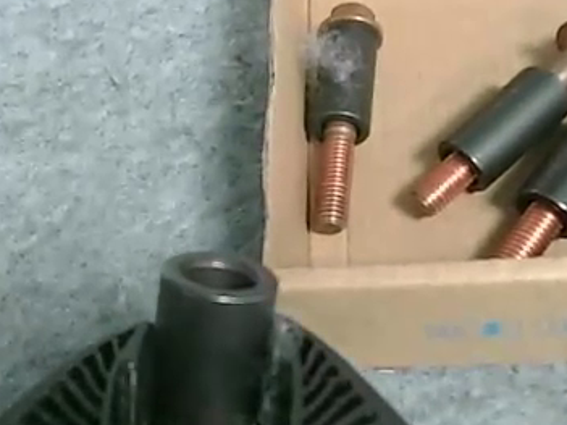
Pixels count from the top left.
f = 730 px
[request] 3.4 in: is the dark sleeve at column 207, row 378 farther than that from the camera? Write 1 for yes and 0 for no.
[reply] 1
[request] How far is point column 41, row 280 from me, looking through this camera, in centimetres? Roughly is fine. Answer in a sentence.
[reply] The estimated depth of point column 41, row 280 from the camera is 22 cm.
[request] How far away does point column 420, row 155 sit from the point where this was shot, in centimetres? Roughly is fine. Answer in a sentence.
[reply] Point column 420, row 155 is at a depth of 21 cm.
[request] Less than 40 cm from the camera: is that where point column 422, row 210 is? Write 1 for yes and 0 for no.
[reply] 1
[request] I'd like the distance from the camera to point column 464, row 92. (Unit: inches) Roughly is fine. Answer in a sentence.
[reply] Point column 464, row 92 sits 9 in from the camera.
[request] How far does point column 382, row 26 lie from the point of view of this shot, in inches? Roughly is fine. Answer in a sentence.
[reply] Relative to the camera, point column 382, row 26 sits at a depth of 9 in.
